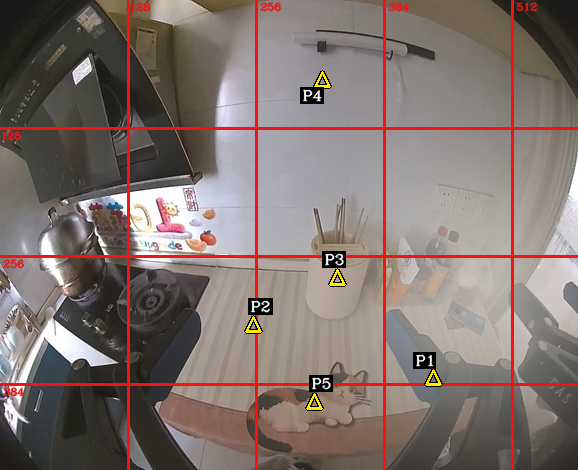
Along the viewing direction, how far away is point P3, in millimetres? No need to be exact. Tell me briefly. Estimated at 468 mm.
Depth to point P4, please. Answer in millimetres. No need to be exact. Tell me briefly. It's roughly 384 mm from the lens.
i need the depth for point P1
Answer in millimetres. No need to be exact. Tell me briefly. It's roughly 62 mm from the lens.
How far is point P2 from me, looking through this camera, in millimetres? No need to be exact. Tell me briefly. It's about 555 mm away.
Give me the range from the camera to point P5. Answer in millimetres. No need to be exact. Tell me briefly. 386 mm.
